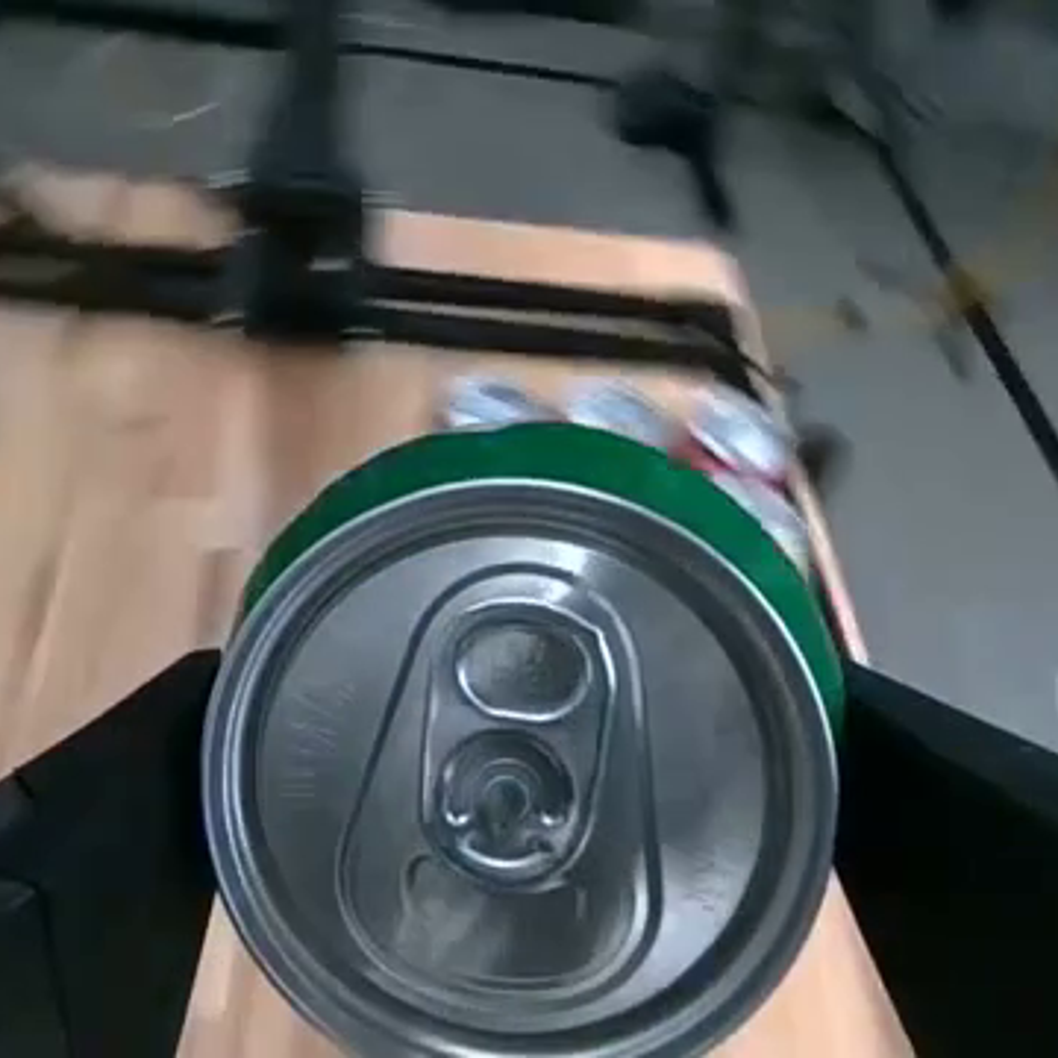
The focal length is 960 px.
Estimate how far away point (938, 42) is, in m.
2.800
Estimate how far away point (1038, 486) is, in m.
2.063
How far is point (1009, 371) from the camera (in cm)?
231.5
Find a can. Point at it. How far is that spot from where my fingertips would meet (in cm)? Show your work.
Where the fingertips would meet: pixel (542, 691), depth: about 10.9 cm
Can: pixel (521, 765), depth: about 8.5 cm
Forward = object depth - fingertip depth = 8.5 - 10.9 = -2.4 cm
Right of the fingertips: about -0.4 cm
Down from the fingertips: about 0.3 cm
Straight-line distance = sqrt(forward^2 + right^2 + down^2) = sqrt((-2.4)^2 + (-0.4)^2 + 0.3^2) = 2.5 cm
